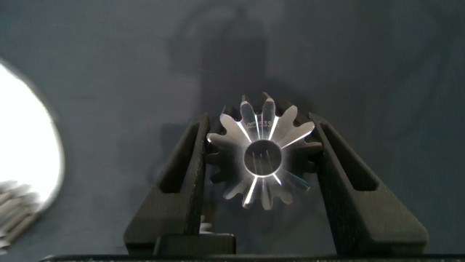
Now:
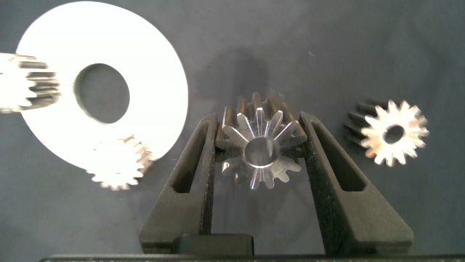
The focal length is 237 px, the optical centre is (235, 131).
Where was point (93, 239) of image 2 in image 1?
out of view
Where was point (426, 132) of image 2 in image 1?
hidden
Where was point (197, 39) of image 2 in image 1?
[60, 65]
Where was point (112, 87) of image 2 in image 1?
out of view
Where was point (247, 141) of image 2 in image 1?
moved
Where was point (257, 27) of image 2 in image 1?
[133, 42]
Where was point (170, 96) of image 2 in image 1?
[42, 137]
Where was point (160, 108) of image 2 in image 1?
[33, 152]
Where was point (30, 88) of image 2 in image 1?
out of view
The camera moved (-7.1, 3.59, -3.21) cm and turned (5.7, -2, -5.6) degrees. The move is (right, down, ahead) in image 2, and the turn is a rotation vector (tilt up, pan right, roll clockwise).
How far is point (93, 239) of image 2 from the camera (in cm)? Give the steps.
In image 1: out of view, so can't triangulate
Depth: about 23.5 cm
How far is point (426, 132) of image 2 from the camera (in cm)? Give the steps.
In image 1: hidden, so can't triangulate
Depth: about 18.0 cm
